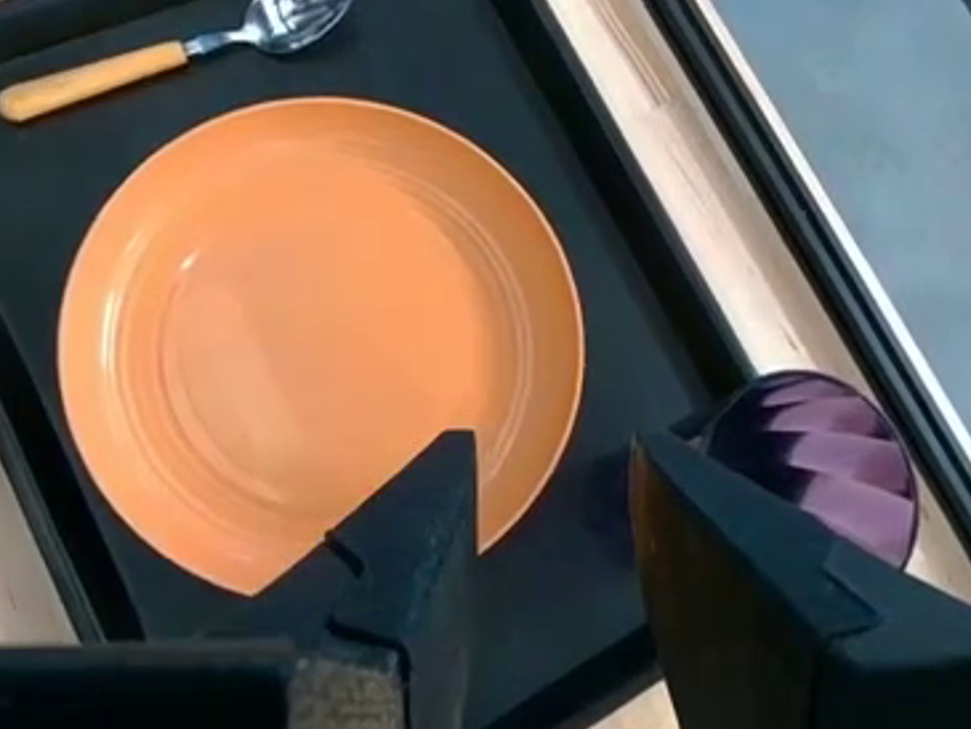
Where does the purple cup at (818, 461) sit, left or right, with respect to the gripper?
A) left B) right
B)
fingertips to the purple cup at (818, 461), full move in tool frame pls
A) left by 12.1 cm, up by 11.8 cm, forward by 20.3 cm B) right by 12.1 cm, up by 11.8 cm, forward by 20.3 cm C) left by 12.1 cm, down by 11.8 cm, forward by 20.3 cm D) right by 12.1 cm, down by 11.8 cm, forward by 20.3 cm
D)
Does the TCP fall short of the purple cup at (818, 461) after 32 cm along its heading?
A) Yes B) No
B)
